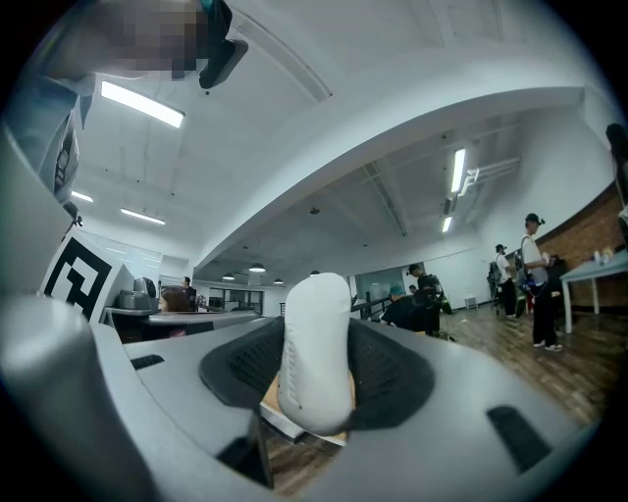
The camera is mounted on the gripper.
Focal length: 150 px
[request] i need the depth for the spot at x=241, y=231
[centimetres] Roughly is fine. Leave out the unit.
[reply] 145
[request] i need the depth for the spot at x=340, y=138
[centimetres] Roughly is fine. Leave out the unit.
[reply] 73
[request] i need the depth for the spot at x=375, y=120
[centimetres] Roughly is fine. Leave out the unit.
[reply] 60
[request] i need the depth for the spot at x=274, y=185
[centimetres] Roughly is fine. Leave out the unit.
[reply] 108
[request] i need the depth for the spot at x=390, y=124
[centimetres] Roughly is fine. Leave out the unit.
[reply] 54
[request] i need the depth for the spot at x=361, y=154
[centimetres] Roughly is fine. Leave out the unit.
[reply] 71
